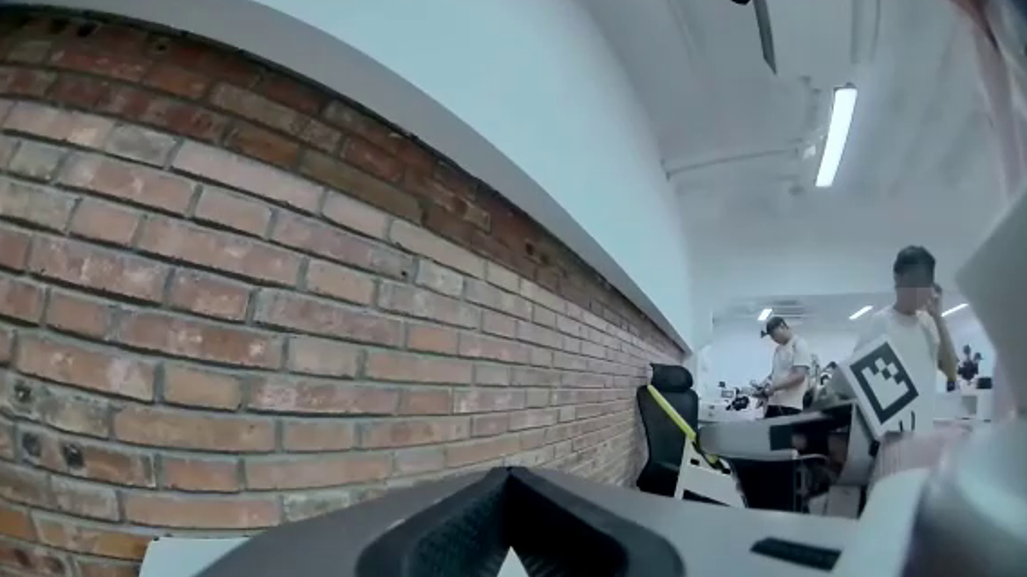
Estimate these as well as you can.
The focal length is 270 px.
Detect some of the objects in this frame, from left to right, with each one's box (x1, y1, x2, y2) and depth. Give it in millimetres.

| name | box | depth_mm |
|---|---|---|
| black office chair | [636, 364, 698, 497] | 1308 |
| white desk | [698, 402, 763, 423] | 2061 |

